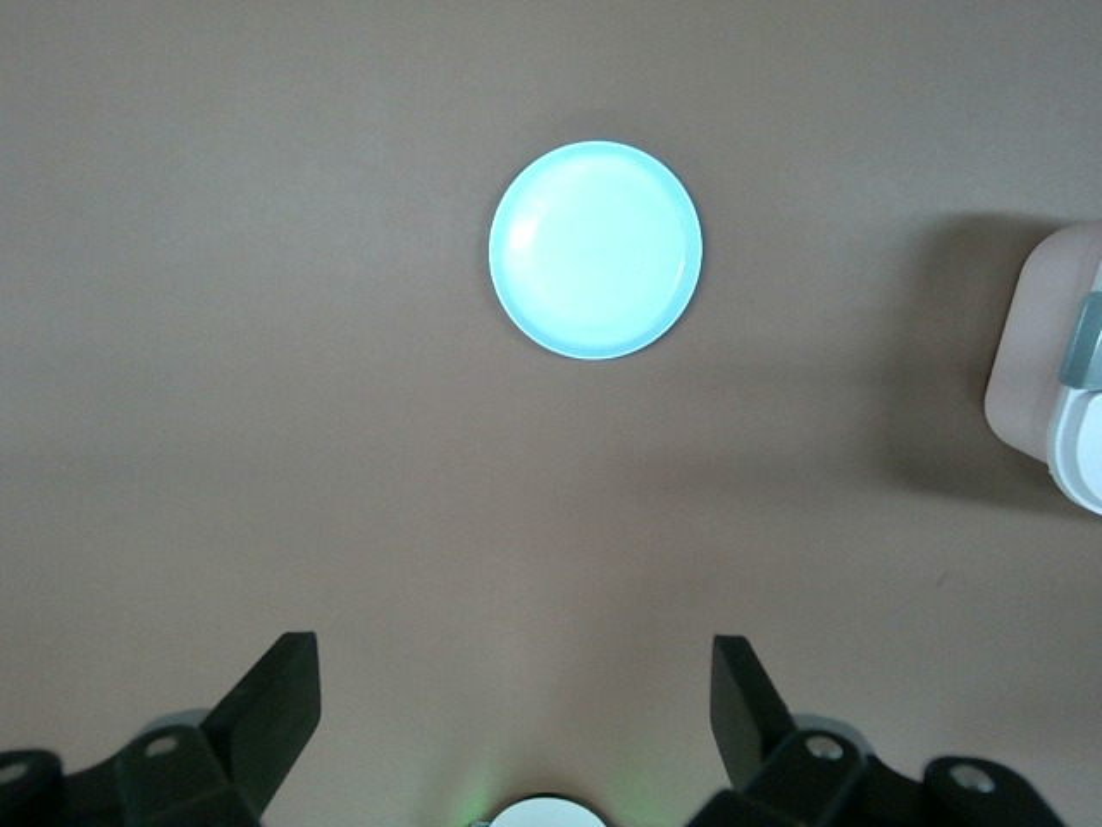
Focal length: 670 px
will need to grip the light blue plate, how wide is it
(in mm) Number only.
185
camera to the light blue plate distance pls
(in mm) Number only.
588
